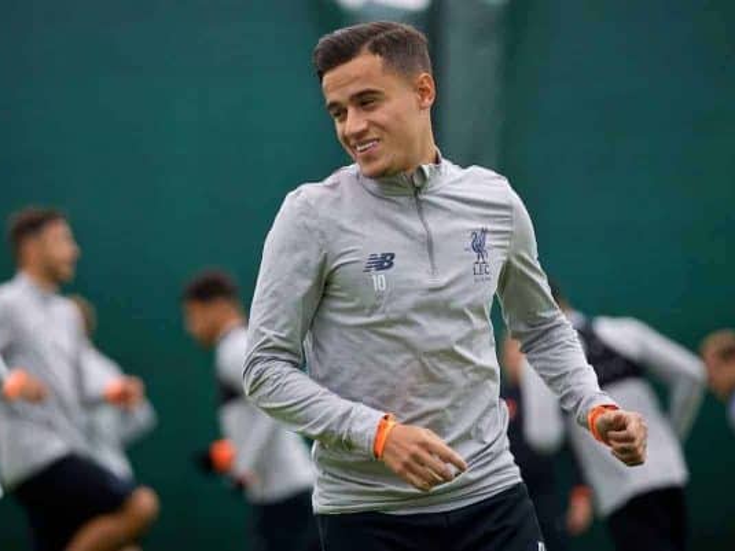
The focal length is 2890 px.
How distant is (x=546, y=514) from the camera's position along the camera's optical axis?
14.9 meters

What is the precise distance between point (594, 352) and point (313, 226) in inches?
260

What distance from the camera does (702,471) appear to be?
19539 millimetres

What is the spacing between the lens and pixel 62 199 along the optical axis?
1926 cm

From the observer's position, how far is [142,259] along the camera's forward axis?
63.8 ft

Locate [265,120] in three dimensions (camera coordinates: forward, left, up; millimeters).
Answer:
(19841, 697, 1064)

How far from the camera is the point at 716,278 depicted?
19774 millimetres

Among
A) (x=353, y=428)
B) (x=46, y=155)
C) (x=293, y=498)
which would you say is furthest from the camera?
(x=46, y=155)

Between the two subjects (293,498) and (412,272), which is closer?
(412,272)

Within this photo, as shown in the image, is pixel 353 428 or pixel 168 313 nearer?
pixel 353 428

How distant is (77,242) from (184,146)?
1.00 meters

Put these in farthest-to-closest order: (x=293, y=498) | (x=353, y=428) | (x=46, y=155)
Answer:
(x=46, y=155)
(x=293, y=498)
(x=353, y=428)

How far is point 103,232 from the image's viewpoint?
1940 centimetres

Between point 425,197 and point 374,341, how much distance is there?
0.41 m

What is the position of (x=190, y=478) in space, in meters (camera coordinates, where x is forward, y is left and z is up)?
(19.51, 1.19, -1.37)

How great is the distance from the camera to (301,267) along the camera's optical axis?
19.8 feet

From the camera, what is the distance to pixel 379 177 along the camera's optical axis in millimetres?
6289

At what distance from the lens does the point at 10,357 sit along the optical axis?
13.3 meters

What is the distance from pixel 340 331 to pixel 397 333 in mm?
149

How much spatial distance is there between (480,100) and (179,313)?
8.16 ft

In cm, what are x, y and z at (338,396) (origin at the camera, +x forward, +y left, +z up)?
(605, 6, -25)

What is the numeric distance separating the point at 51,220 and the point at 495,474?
7.96 m
